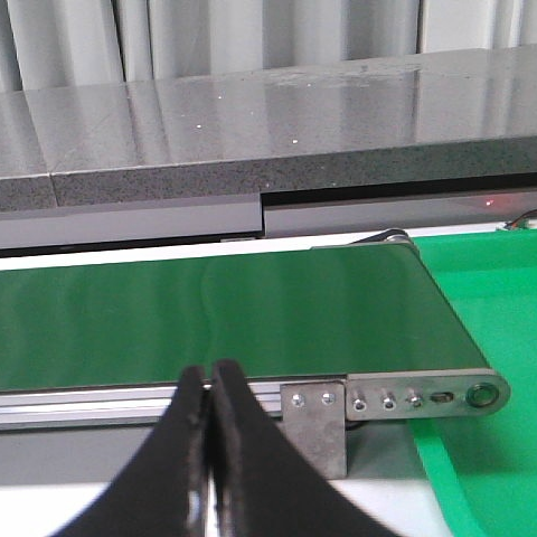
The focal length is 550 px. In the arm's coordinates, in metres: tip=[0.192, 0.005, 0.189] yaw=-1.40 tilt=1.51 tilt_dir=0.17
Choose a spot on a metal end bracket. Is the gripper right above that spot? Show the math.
Metal end bracket: pixel (392, 398)
Going straight down, the gripper lands: below the picture
Gap right in the picture ≈ 0.085 m
Gap up in the picture ≈ 0.140 m
Picture right, in the arm's axes = (cos(yaw), sin(yaw)) = (cos(-1.40), sin(-1.40)) = (0.170, -0.985)
Picture up, in the arm's axes = (-sin(yaw), cos(yaw)) = (0.985, 0.170)
Move = gap right × picture right + gap up × picture up = 0.085 × (0.170, -0.985) + 0.140 × (0.985, 0.170) = (0.152, -0.060) m
New position = tip + move = (0.192, 0.005) + (0.152, -0.060) = (0.344, -0.055) m
Distance to move = √(0.152² + (-0.060)²) = 0.163 m
Lined up (within 0.02 m)? 0.163 ≥ 0.02, so no
